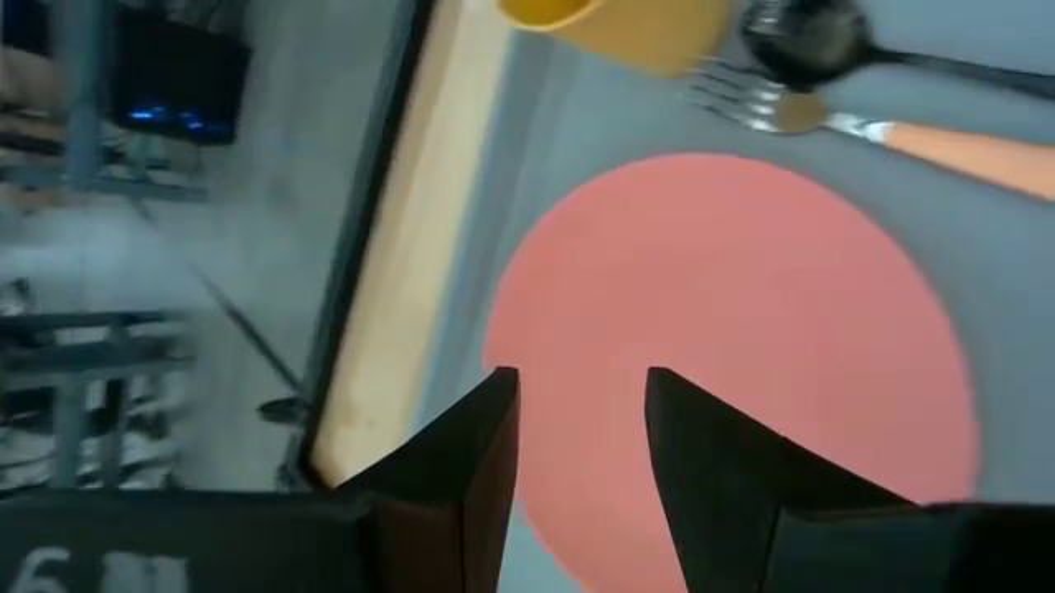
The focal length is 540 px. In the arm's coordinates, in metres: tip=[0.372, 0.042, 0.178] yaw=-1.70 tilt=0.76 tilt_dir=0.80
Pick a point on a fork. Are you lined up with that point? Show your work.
Fork: at (899, 135)
Where the gripper would land if it went straight down: (788, 365)
Error right in the image: about 0.049 m
Error up in the image: about 0.096 m
Image right, in the arm's axes = (cos(yaw), sin(yaw)) = (cos(-1.70), sin(-1.70)) = (-0.129, -0.992)
Image up, in the arm's axes = (-sin(yaw), cos(yaw)) = (0.992, -0.129)
Move = error right * image right + error up * image up = 0.049 * (-0.129, -0.992) + 0.096 * (0.992, -0.129) = (0.089, -0.061) m
Target = tip + move = (0.372, 0.042) + (0.089, -0.061) = (0.461, -0.019) m
Length of the move = sqrt(0.089^2 + (-0.061)^2) = 0.108 m
Lined up (within 0.02 m)? 0.108 >= 0.02, so no
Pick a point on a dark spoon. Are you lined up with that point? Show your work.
Dark spoon: at (816, 42)
Where the gripper would land if it went straight down: (788, 365)
Error right in the image: about 0.022 m
Error up in the image: about 0.144 m
Image right, in the arm's axes = (cos(yaw), sin(yaw)) = (cos(-1.70), sin(-1.70)) = (-0.129, -0.992)
Image up, in the arm's axes = (-sin(yaw), cos(yaw)) = (0.992, -0.129)
Move = error right * image right + error up * image up = 0.022 * (-0.129, -0.992) + 0.144 * (0.992, -0.129) = (0.140, -0.040) m
Target = tip + move = (0.372, 0.042) + (0.140, -0.040) = (0.512, 0.002) m
Length of the move = sqrt(0.140^2 + (-0.040)^2) = 0.146 m
Lined up (within 0.02 m)? 0.146 >= 0.02, so no
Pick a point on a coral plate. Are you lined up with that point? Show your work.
Coral plate: at (726, 331)
Where the gripper would land if it went straight down: (788, 365)
Error right in the image: about -0.029 m
Error up in the image: about 0.015 m
Image right, in the arm's axes = (cos(yaw), sin(yaw)) = (cos(-1.70), sin(-1.70)) = (-0.129, -0.992)
Image up, in the arm's axes = (-sin(yaw), cos(yaw)) = (0.992, -0.129)
Move = error right * image right + error up * image up = -0.029 * (-0.129, -0.992) + 0.015 * (0.992, -0.129) = (0.019, 0.027) m
Target = tip + move = (0.372, 0.042) + (0.019, 0.027) = (0.391, 0.069) m
Length of the move = sqrt(0.019^2 + 0.027^2) = 0.033 m
Lined up (within 0.02 m)? 0.033 >= 0.02, so no
